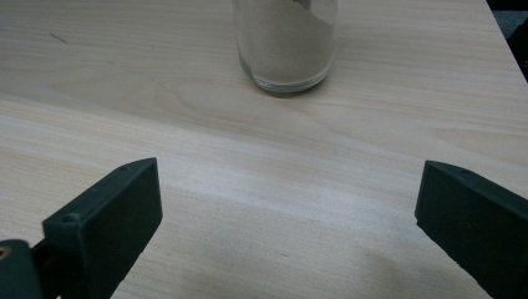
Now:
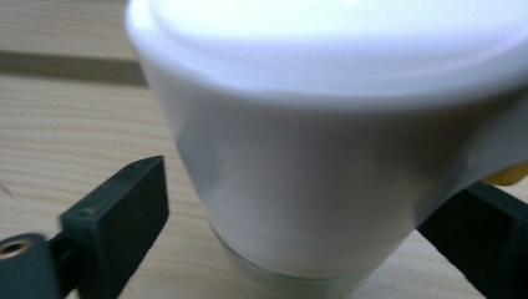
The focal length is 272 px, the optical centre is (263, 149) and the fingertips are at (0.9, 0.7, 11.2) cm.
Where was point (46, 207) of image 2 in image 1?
[95, 49]
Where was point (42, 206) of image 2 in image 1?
[92, 48]
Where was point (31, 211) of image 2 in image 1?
[84, 50]
